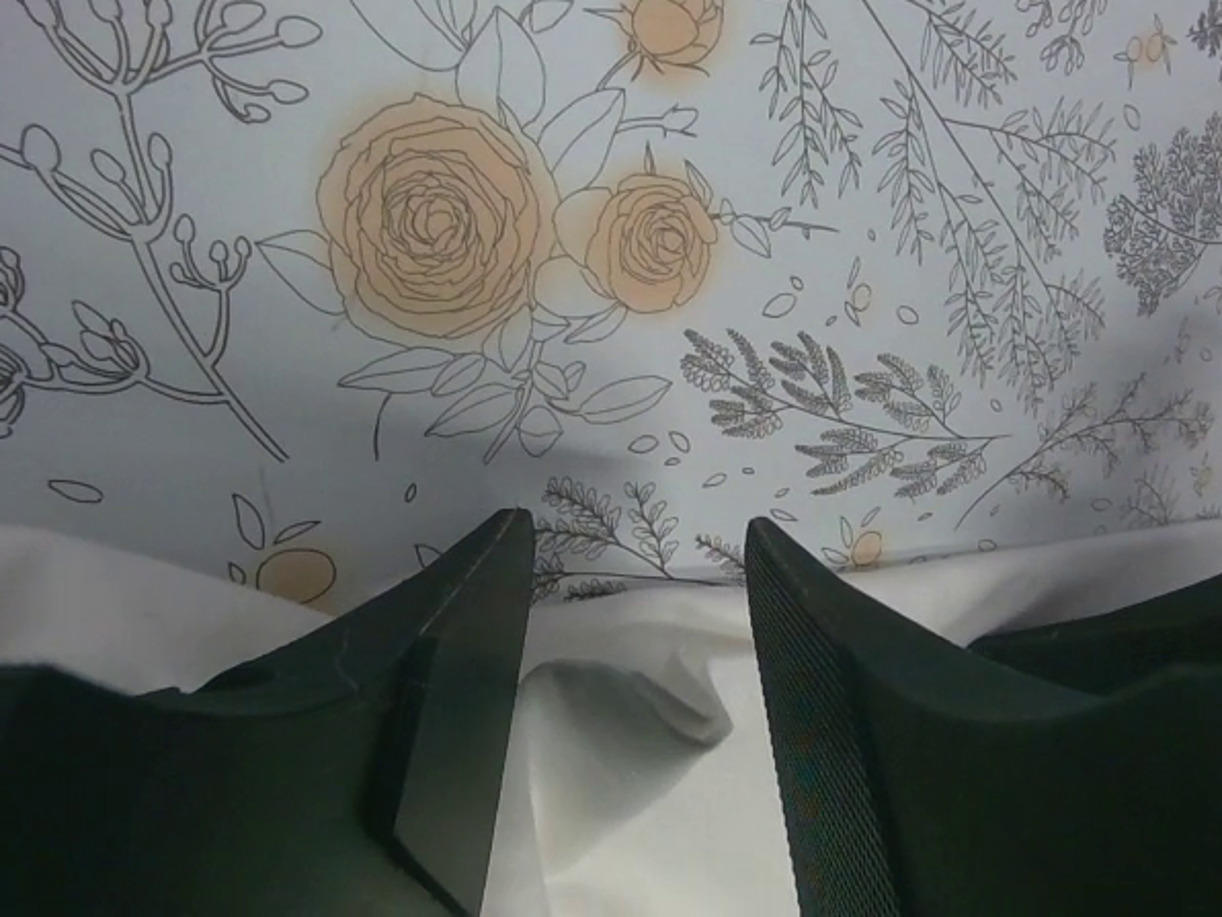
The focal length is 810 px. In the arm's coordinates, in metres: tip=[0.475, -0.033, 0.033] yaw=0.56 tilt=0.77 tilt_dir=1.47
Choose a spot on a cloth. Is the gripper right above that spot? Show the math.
Cloth: at (640, 803)
Spot straight below the gripper: (592, 500)
Error right in the picture ≈ 0.009 m
Error up in the picture ≈ -0.073 m
Picture right, in the arm's axes = (cos(yaw), sin(yaw)) = (cos(0.56), sin(0.56)) = (0.847, 0.531)
Picture up, in the arm's axes = (-sin(yaw), cos(yaw)) = (-0.531, 0.847)
Move = error right * picture right + error up * picture up = 0.009 * (0.847, 0.531) + (-0.073) * (-0.531, 0.847) = (0.046, -0.057) m
Target = tip + move = (0.475, -0.033) + (0.046, -0.057) = (0.521, -0.090) m
Distance to move = sqrt(0.046^2 + (-0.057)^2) = 0.073 m
Lined up (within 0.02 m)? 0.073 >= 0.02, so no
